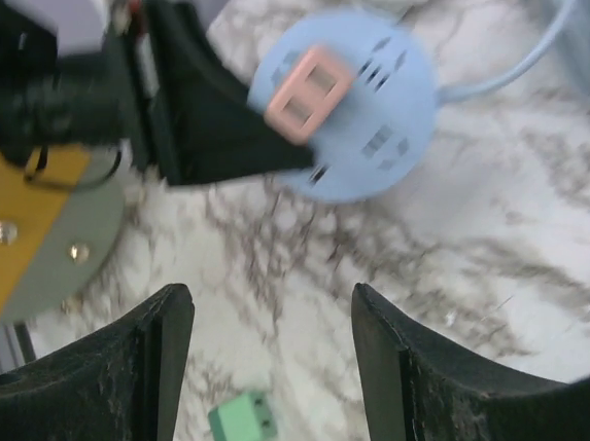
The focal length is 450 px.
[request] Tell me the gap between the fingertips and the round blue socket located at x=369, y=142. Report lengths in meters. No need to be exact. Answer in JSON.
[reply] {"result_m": 0.14}
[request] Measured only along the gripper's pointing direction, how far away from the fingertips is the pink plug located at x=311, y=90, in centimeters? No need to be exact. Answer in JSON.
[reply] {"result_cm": 10}
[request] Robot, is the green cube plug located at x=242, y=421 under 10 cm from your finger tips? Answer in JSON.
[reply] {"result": false}
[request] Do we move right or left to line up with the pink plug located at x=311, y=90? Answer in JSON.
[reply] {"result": "right"}
